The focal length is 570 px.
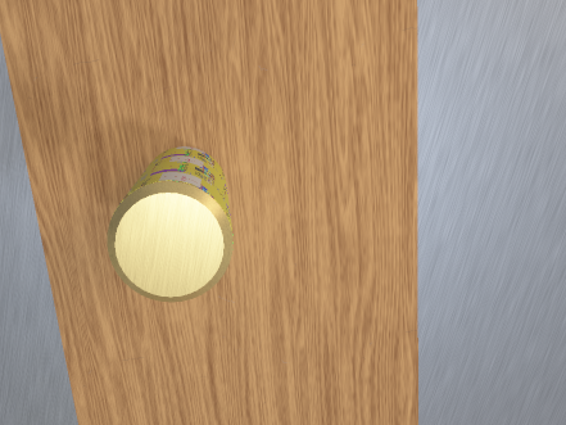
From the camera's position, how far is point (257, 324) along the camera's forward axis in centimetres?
38.8

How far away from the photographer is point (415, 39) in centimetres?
35.8

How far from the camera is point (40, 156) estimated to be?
1.133ft

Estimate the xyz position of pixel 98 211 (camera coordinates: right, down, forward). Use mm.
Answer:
(-119, -1, 357)

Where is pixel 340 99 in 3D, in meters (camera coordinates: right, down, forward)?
(0.035, -0.069, 0.360)

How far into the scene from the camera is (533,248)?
399 millimetres

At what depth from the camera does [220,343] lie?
1.272 feet

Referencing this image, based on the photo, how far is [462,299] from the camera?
401mm

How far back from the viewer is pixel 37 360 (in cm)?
37.5

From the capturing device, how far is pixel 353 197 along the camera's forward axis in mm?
375
